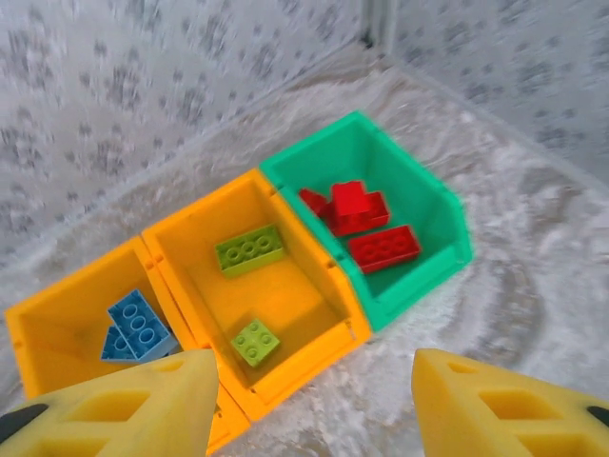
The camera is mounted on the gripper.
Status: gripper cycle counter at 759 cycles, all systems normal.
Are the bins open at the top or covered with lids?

They are open at the top, with no lids on them.

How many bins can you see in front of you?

Three bins.

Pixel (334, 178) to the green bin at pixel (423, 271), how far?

148 mm

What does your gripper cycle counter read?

My gripper cycle counter reads 759 cycles.

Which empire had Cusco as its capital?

Cusco was the capital of the Inca Empire.

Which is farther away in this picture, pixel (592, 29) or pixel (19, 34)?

pixel (592, 29)

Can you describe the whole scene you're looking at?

I see a row of orange and green bins on a mottled grey-brown surface, holding blue, lime green and red toy bricks. Patterned pale panels stand behind them. My yellow gripper fingers show at the bottom of the view.

